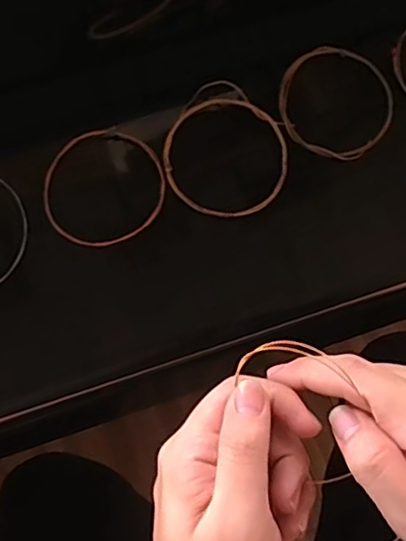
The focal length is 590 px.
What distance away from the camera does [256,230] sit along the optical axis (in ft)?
2.058

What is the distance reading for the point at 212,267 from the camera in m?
0.646

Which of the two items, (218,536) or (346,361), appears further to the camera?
(346,361)

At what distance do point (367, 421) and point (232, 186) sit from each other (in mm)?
445

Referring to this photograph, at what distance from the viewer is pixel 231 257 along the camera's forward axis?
25.29 inches

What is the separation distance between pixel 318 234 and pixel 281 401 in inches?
15.24

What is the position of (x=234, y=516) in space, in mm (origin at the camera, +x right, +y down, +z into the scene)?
(12, 94, 220)

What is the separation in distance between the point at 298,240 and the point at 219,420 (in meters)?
0.398

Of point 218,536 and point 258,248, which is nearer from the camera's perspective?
point 218,536

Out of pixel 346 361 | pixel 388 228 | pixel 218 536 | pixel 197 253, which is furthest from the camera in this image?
pixel 197 253

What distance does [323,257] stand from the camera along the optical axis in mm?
619

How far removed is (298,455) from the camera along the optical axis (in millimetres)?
255

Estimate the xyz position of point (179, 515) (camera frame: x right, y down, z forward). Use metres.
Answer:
(-0.009, 0.096, 0.226)

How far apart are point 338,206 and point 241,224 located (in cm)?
10.4

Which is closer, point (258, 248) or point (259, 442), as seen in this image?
point (259, 442)

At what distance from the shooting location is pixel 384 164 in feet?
1.822

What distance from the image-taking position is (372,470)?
0.223m

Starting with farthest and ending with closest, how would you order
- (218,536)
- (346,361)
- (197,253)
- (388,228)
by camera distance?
(197,253) > (388,228) > (346,361) > (218,536)

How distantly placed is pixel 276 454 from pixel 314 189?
390 millimetres

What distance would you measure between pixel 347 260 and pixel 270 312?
0.099 metres

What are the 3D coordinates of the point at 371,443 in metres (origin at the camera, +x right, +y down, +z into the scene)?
(0.067, 0.069, 0.229)

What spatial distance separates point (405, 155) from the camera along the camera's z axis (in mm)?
538

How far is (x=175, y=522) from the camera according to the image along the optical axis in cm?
22.6
